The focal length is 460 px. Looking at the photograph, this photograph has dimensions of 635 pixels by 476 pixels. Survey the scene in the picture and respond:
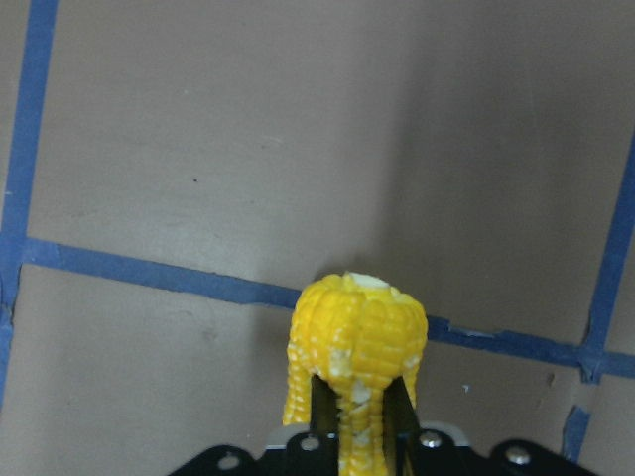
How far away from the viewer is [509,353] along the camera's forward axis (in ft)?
0.620

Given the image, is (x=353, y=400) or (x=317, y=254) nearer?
(x=353, y=400)

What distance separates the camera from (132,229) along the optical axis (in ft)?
0.587

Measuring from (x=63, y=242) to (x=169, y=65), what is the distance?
0.079 m

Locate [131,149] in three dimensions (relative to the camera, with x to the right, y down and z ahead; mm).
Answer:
(-72, -35, 176)

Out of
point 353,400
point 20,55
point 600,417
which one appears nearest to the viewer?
point 353,400

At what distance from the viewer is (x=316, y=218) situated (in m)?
0.181

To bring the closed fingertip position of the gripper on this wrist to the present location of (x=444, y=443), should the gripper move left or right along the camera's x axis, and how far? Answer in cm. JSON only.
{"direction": "right", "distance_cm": 1.9}

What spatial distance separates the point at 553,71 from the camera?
17.9cm

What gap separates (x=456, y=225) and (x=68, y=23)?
6.56 inches

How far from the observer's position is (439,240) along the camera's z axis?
0.184 meters

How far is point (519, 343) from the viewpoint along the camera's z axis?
0.189 m

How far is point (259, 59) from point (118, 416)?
0.499 ft

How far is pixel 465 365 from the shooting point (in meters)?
0.189

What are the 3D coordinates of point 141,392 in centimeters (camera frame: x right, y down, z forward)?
(-7.2, 6.1, 18.5)

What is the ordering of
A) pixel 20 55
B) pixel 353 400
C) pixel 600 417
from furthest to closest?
pixel 600 417 → pixel 20 55 → pixel 353 400

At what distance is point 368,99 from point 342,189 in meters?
0.036

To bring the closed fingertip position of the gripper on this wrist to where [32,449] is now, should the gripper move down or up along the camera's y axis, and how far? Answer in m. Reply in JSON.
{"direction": "down", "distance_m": 0.028}

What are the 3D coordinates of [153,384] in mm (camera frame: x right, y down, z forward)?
(-67, 58, 185)

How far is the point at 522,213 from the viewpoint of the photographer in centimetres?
18.4

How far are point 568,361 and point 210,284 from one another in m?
0.150

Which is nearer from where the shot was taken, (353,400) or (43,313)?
(353,400)

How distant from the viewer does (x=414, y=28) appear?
176 millimetres

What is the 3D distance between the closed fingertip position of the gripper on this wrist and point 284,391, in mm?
38

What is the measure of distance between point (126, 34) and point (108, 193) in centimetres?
6.0

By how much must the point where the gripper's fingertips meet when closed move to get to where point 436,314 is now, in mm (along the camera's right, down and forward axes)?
(34, -27, 26)
